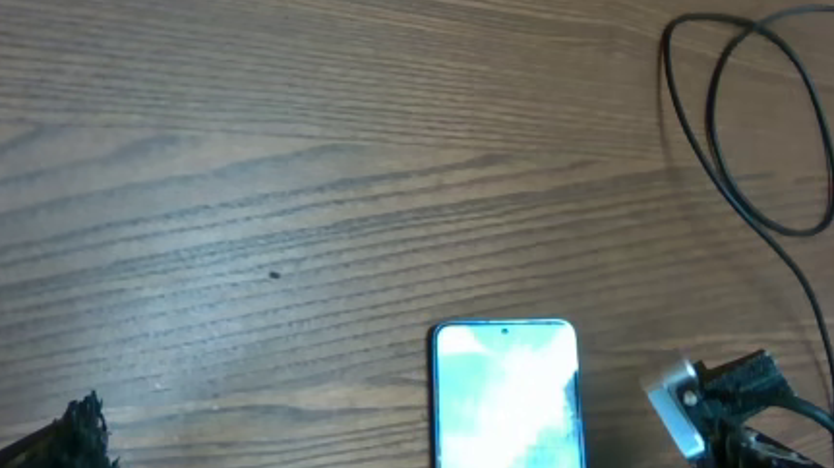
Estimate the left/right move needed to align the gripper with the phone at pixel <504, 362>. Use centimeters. 4.8 right
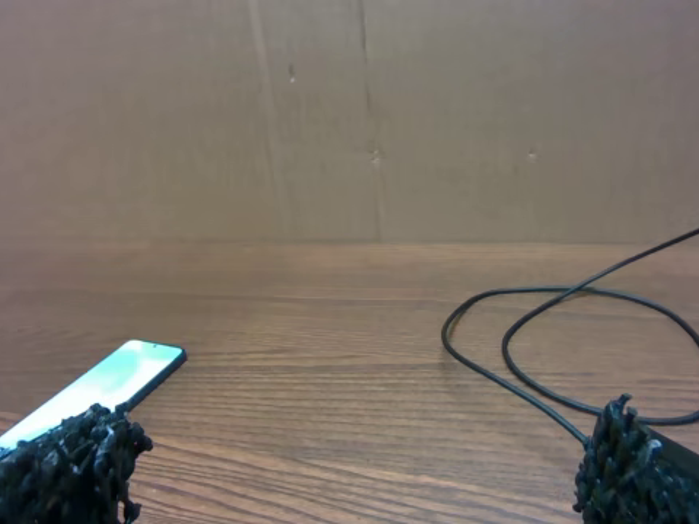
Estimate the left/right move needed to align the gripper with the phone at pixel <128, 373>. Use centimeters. 21.2 left
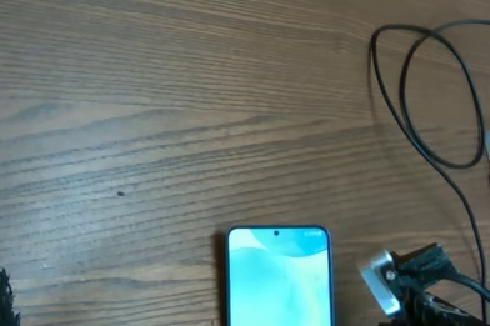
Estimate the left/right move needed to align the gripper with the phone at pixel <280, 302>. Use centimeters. 5.3 right
